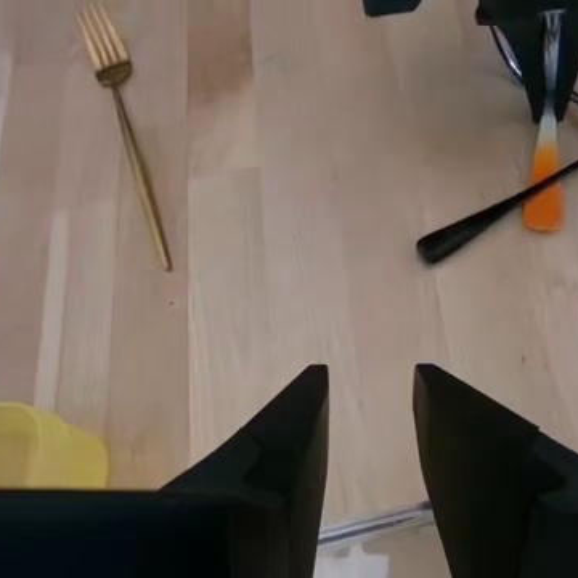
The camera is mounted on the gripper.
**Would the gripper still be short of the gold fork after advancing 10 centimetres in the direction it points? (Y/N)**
Y

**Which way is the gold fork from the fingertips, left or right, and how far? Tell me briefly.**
16.8 centimetres to the left or so.

